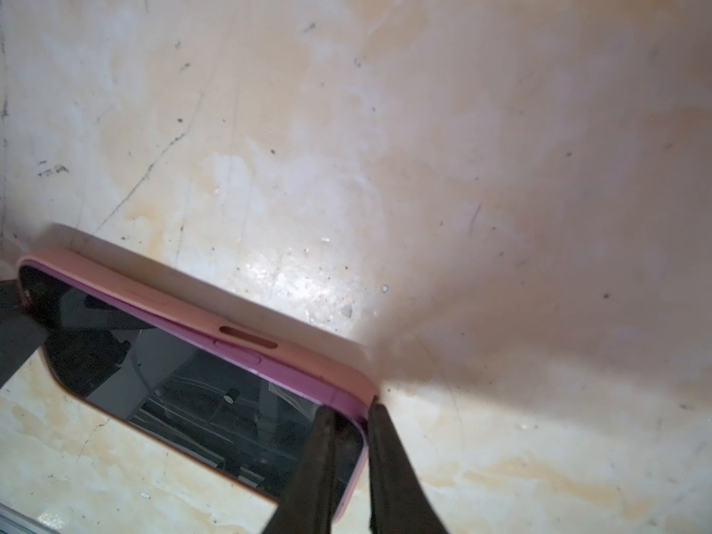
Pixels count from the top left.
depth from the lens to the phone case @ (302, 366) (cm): 10.2
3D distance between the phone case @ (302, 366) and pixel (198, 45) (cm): 9.5
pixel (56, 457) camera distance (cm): 19.1
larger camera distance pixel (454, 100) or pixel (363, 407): pixel (363, 407)
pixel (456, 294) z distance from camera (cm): 9.0
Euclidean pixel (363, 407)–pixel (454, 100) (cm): 8.7
